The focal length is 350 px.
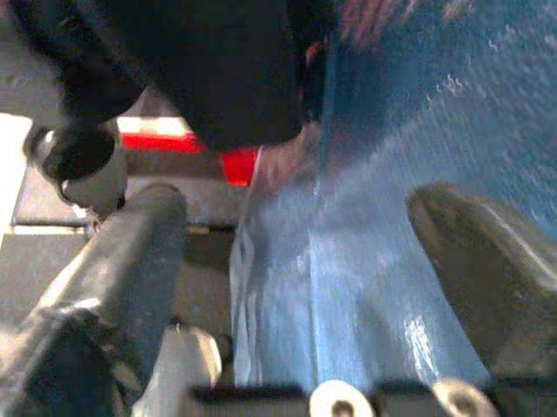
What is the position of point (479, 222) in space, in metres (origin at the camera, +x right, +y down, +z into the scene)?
(0.042, 0.004, 0.073)

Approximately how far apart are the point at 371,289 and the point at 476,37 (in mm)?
129

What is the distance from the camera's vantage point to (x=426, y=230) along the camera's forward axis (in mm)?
95

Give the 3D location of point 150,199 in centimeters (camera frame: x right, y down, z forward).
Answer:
(-3.1, -0.1, 8.4)

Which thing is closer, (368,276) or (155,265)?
(155,265)

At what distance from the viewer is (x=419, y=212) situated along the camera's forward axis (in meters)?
0.097

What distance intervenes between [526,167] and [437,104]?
1.59 inches

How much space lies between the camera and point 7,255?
2.438 feet

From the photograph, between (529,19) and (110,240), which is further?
(529,19)

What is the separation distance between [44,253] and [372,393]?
853 millimetres

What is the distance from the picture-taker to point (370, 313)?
0.191 m

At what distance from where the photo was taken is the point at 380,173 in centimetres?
16.0

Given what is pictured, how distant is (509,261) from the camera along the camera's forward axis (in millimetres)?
65

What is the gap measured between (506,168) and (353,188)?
80 millimetres

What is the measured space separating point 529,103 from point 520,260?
0.196 feet

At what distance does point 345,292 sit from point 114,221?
0.548ft

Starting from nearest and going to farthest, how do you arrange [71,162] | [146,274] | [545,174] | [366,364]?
[146,274], [545,174], [366,364], [71,162]

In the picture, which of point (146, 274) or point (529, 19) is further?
point (529, 19)

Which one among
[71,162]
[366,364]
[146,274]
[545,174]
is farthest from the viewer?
[71,162]

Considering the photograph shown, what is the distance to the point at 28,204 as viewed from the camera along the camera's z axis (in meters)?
0.777

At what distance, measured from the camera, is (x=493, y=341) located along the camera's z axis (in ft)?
0.236

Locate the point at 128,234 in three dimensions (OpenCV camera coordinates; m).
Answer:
(-0.029, 0.006, 0.069)

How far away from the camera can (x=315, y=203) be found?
26.7cm
